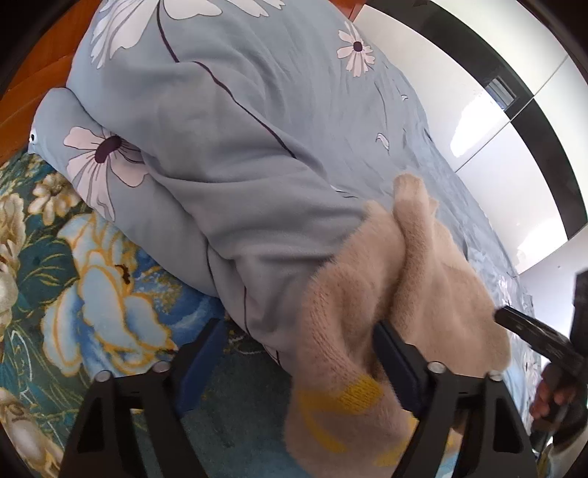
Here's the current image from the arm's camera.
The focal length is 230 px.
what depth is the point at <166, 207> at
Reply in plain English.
The distance from the camera to the point at <166, 207> is 16 cm.
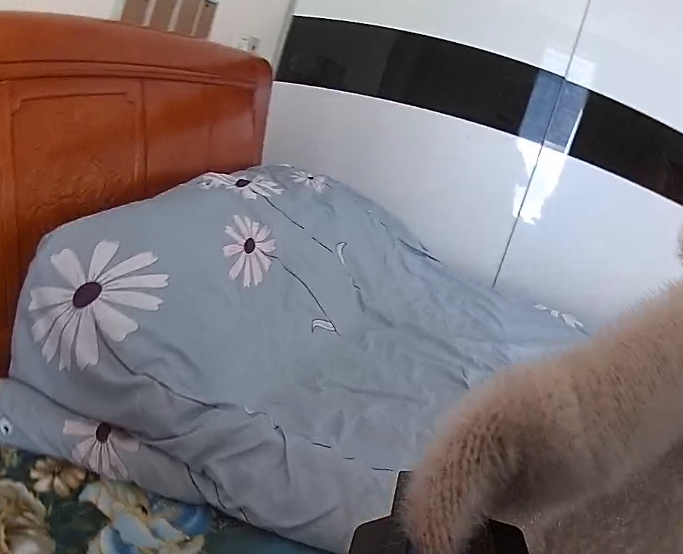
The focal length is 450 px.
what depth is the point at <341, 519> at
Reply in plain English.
The distance from the camera to the point at <341, 519> is 50 cm.
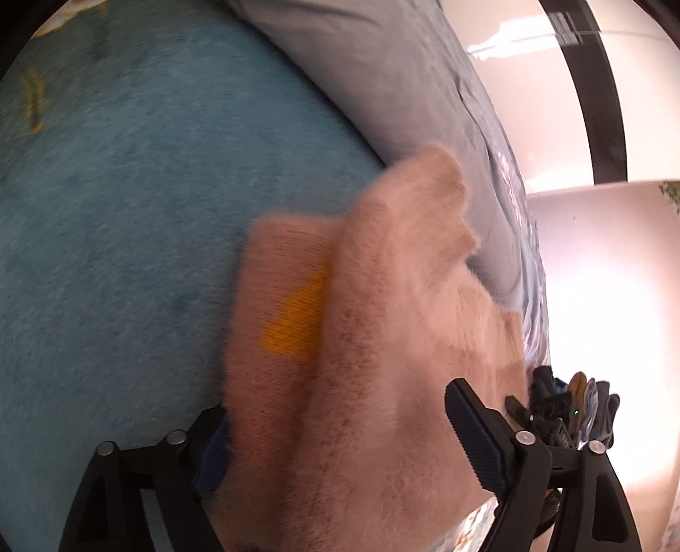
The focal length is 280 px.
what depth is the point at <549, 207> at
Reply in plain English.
The distance from the camera to the point at <549, 207> is 233 cm.
